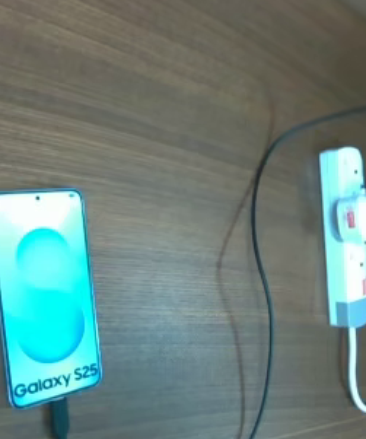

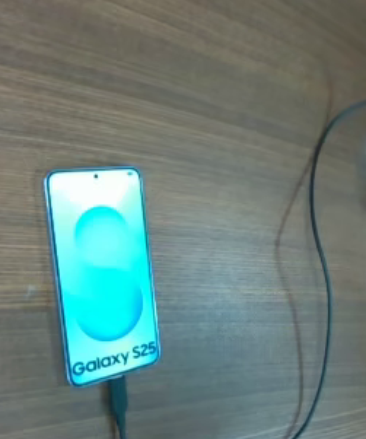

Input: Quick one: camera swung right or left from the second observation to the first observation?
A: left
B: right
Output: B
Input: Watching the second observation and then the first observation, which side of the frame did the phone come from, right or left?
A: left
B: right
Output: B
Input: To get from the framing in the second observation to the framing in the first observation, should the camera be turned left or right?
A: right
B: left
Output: A
